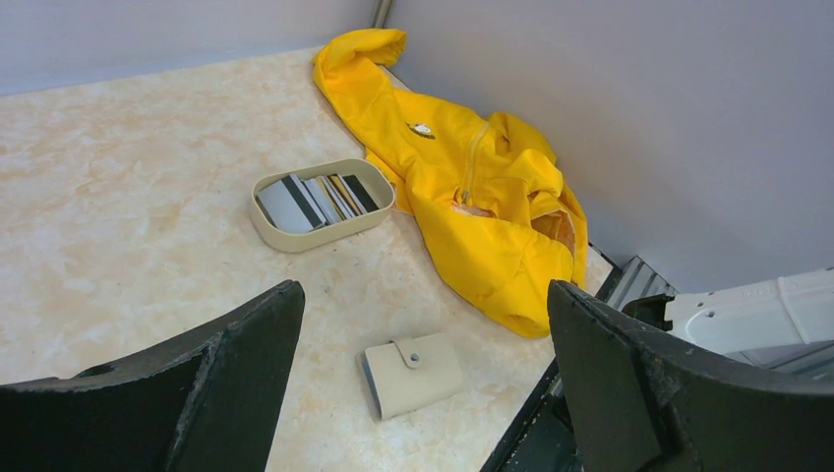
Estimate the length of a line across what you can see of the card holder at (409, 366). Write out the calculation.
Real size ≈ 7.8 cm
Opposite edges: (400, 338), (423, 407)
Size in pixels = √((423 - 400)² + (407 - 338)²) = 73 px
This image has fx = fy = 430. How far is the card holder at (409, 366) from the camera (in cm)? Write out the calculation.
Depth = focal length × real size / size in pixels = 430 × 7.8 / 73 = 45.9 cm
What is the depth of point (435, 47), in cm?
89.1
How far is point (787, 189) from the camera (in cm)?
62.9
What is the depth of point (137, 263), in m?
0.451
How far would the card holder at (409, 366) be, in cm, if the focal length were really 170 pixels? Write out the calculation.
Depth = focal length × real size / size in pixels = 170 × 7.8 / 73 = 18.2 cm
